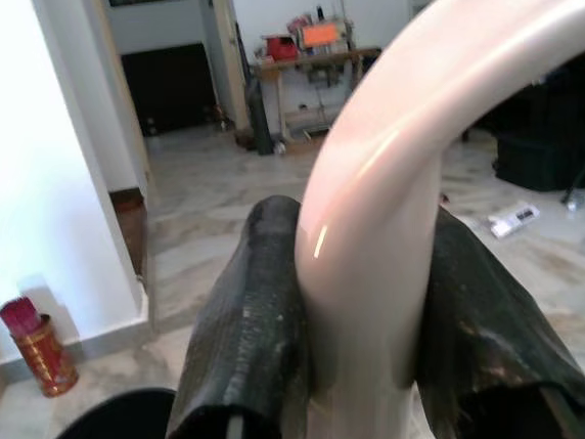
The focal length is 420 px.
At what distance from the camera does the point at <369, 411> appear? The distance from the camera to the point at <369, 411> is 75 millimetres.
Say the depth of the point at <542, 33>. Seen from the camera, the point at <542, 33> lies at a depth of 61 millimetres.
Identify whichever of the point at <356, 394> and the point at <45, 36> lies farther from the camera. Of the point at <356, 394> and the point at <45, 36>, the one farther from the camera is the point at <45, 36>.
